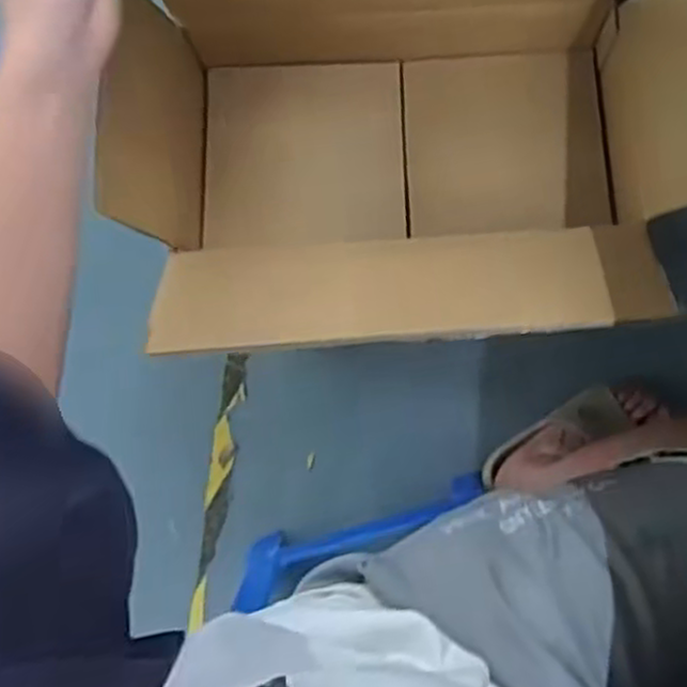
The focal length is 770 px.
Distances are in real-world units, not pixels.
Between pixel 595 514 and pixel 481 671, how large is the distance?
0.511 feet

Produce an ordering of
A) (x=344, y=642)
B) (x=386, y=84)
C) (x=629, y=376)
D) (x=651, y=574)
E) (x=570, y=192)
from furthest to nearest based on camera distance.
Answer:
(x=629, y=376)
(x=386, y=84)
(x=570, y=192)
(x=651, y=574)
(x=344, y=642)

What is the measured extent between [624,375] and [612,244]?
0.48 m

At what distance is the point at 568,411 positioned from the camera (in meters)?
1.08

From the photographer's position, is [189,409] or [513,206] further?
[189,409]

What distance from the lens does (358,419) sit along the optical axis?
1111 mm

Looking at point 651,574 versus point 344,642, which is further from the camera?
point 651,574

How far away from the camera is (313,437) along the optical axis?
43.72 inches

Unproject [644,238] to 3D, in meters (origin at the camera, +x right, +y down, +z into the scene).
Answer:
(0.251, -0.086, 0.611)

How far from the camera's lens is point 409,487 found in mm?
1107

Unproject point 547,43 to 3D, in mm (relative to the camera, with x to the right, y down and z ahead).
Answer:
(187, -274, 654)

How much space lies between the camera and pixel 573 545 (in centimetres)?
56.7

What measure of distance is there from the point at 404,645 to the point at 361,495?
0.62m

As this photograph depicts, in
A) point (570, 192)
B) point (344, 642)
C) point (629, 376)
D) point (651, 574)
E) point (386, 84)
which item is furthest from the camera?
point (629, 376)

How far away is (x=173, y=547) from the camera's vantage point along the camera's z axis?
1120 mm

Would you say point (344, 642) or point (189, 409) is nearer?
point (344, 642)

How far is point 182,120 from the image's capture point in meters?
0.73

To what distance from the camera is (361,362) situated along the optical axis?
1107 mm

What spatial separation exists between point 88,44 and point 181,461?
767 mm

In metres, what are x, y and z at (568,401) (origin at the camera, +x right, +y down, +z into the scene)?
(0.318, 0.078, 1.079)

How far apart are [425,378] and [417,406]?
0.04 meters

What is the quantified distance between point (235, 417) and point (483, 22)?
2.255 ft

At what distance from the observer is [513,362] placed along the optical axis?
1097 mm
